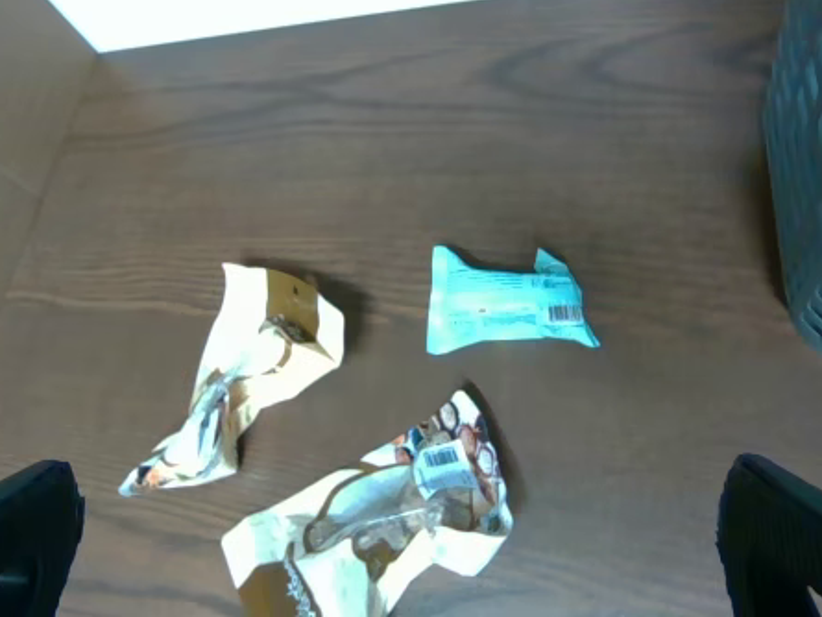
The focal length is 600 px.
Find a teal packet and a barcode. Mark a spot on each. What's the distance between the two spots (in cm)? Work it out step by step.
Teal packet: at (488, 303), depth ≈ 44.3 cm
Barcode: at (562, 313), depth ≈ 42.7 cm
Offset across the image ≈ 5.0 cm
Depth offset = 44.3 - 42.7 = 1.6 cm
Total distance = √(offset across the image² + depth offset²) = √(5.0² + 1.6²) = 5.2 cm
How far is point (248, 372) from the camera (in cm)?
47.9
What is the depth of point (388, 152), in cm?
57.3
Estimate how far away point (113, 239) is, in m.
0.646
